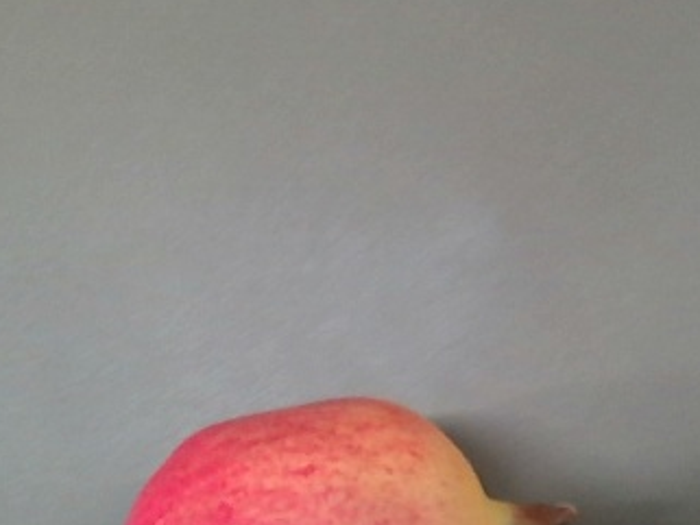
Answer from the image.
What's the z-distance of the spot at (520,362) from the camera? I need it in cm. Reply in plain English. In camera coordinates, the spot at (520,362) has a depth of 20.5 centimetres.
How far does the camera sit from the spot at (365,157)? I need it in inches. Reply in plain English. From where the picture was taken, the spot at (365,157) is about 8.8 inches away.
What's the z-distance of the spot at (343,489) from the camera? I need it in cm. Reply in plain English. The camera is separated from the spot at (343,489) by 13.3 centimetres.
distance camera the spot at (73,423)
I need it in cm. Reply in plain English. From where the picture was taken, the spot at (73,423) is about 22.7 centimetres away.
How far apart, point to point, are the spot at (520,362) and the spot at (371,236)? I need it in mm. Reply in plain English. A straight line from the spot at (520,362) to the spot at (371,236) would be 50 millimetres long.
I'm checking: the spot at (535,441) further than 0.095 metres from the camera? yes
